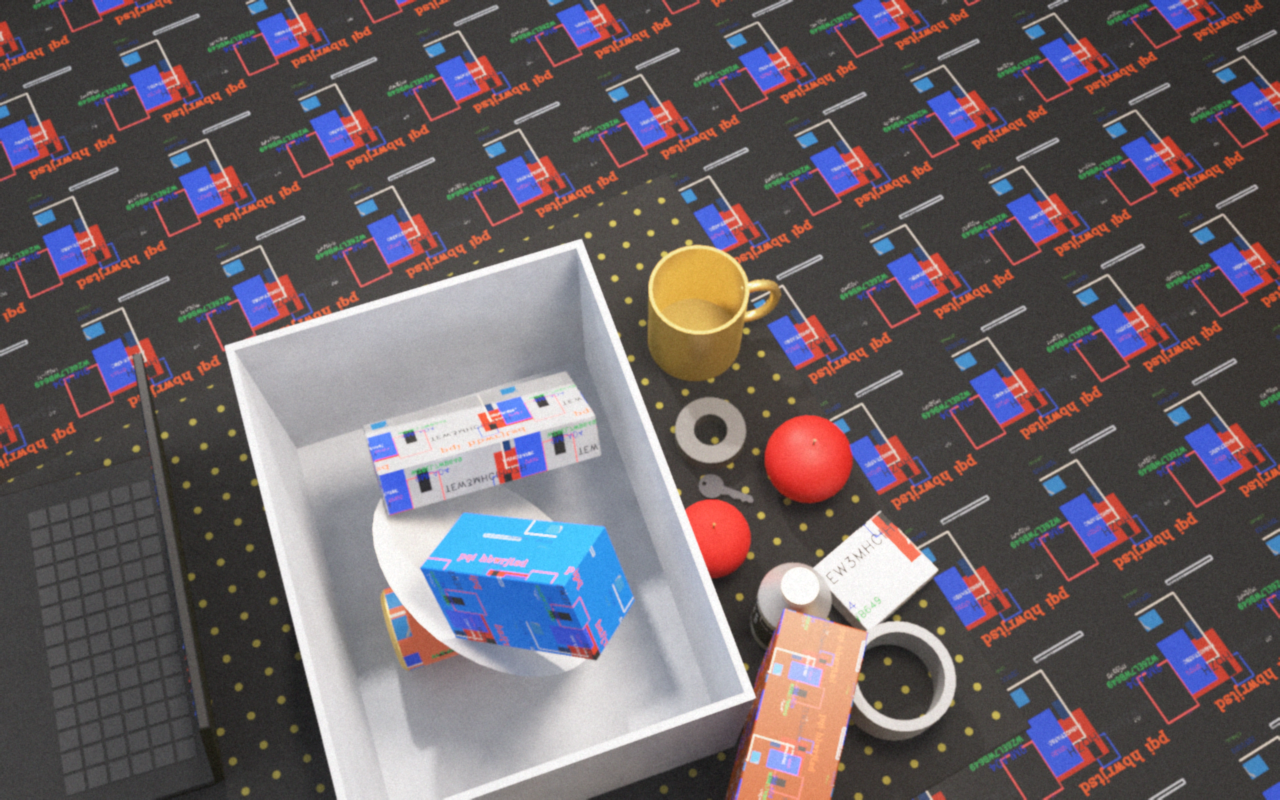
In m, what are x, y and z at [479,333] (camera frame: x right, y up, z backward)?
(-0.142, 0.059, -1.177)

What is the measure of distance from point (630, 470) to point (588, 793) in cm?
28.9

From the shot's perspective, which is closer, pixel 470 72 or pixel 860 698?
pixel 860 698

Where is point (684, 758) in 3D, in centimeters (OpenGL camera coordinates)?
(3.7, -30.1, -111.6)

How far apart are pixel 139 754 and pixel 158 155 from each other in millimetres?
1602

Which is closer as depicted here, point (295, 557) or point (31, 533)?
point (295, 557)

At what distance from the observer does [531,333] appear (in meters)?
1.21

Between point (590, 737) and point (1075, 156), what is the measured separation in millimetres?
1743

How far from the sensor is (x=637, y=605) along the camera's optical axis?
120.1 centimetres

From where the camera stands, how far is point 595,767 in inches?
39.03

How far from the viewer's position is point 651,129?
8.190 ft

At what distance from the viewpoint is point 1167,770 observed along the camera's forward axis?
203.4 cm

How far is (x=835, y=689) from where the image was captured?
95.0 centimetres

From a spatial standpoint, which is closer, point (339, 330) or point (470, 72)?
point (339, 330)

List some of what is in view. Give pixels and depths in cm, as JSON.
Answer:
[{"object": "box", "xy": [481, 441], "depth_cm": 107.1}]

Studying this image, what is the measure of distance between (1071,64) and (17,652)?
7.030ft

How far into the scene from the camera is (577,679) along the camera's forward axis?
1.17 m

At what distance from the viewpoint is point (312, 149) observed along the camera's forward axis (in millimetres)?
2475
